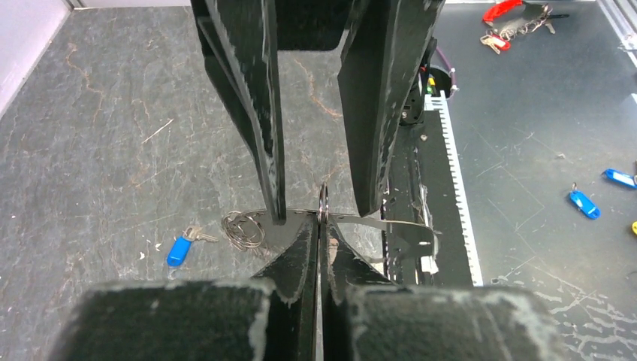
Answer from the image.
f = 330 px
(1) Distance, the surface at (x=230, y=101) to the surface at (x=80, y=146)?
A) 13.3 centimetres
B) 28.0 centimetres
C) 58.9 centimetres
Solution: C
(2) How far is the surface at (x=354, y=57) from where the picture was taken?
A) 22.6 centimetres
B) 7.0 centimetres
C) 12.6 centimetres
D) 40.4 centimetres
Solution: C
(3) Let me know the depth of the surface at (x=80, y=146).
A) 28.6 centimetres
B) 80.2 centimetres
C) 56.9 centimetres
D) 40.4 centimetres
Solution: C
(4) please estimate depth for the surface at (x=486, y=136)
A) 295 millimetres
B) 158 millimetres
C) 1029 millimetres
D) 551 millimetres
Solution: D
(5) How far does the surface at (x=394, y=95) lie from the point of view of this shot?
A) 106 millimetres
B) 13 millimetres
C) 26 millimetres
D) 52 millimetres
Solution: A
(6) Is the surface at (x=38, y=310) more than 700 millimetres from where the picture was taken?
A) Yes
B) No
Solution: B
